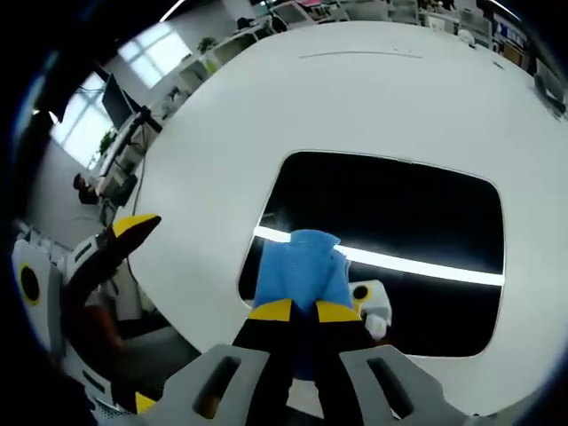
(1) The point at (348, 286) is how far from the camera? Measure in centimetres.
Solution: I'd estimate 11.3 centimetres.
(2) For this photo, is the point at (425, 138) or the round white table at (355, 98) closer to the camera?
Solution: Going with the point at (425, 138).
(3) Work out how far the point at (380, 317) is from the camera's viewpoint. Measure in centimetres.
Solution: That's 10.8 centimetres.
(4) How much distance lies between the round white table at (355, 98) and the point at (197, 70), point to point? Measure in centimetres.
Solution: Estimated: 491.5 centimetres.
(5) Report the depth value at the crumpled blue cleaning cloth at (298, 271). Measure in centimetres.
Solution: Around 10.8 centimetres.
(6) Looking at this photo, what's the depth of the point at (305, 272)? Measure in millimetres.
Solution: Approximately 106 millimetres.
